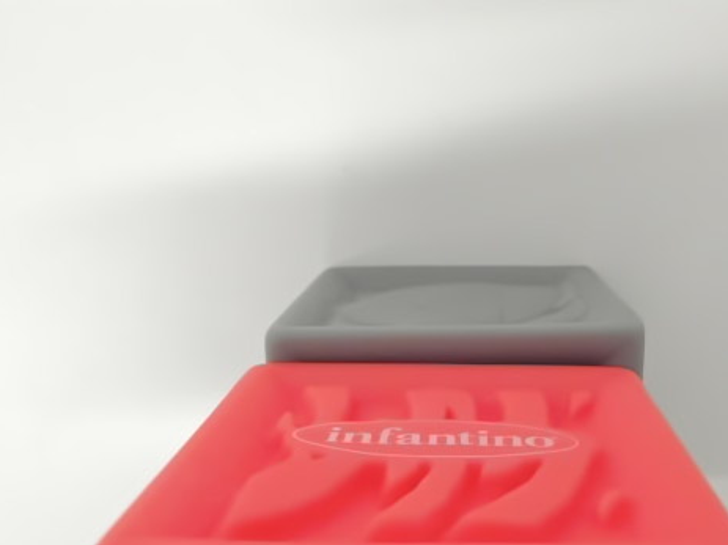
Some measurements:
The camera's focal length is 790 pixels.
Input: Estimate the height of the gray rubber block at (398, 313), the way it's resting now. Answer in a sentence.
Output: I'd say 5.2 cm.
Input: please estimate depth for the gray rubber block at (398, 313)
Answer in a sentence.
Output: The camera is 13.2 cm from the gray rubber block at (398, 313).
